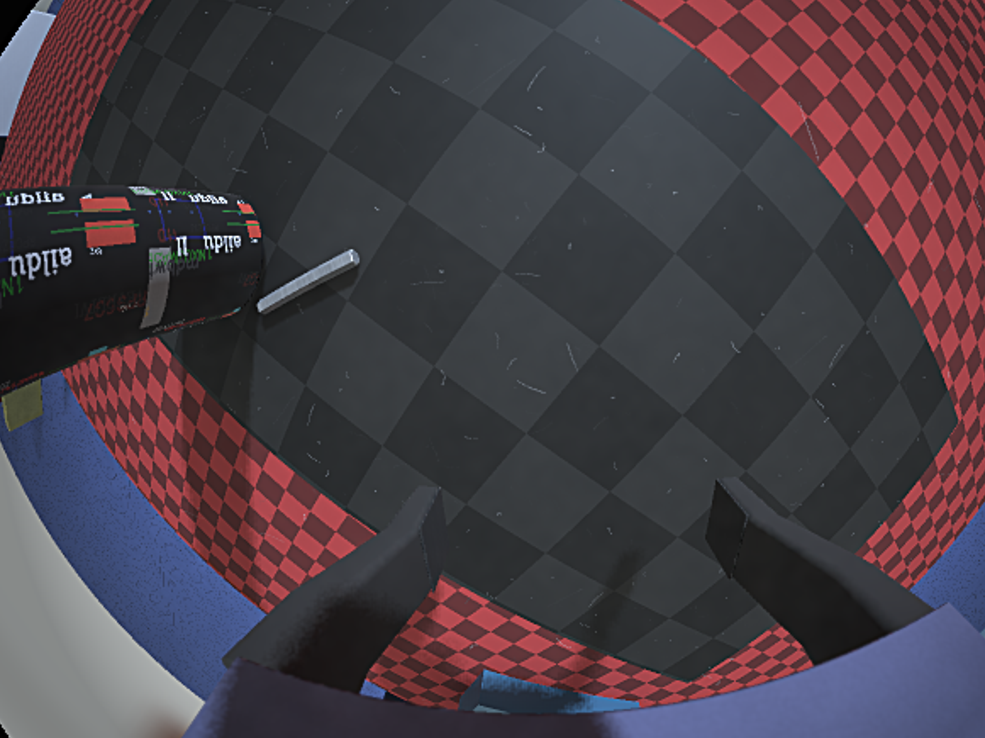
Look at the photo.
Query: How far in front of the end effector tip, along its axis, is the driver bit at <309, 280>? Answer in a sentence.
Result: To be level with the driver bit at <309, 280>, the gripper must still advance 3.0 cm.
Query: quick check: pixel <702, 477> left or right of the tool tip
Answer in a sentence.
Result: Relative to the gripper, pixel <702, 477> is on the right.
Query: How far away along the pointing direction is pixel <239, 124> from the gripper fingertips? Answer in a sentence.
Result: The forward distance from the fingertips along the gripper's axis to pixel <239, 124> is 3.1 cm.
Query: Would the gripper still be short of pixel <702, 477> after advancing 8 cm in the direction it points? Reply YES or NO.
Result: NO
